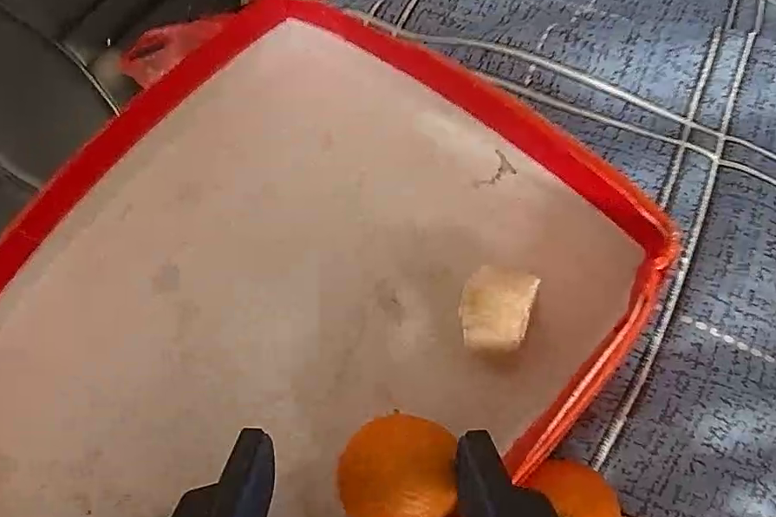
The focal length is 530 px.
Q: Does the pale fruit chunk come in wider than 1 centimetre?
(A) No (B) Yes
A: (B) Yes
Q: Starting from the orange at pixel (x=397, y=474), which way in the image do you go to reach the red-rimmed tray at pixel (x=658, y=238): up or down?
(A) up (B) down
A: (A) up
Q: If the pale fruit chunk were slid to the orange at pixel (x=397, y=474), which way would it move in the image, down or up?
(A) down (B) up
A: (A) down
Q: If the red-rimmed tray at pixel (x=658, y=238) were picked up and set down at the pale fruit chunk, which way would it have moved across the image: left or right?
(A) left (B) right
A: (A) left
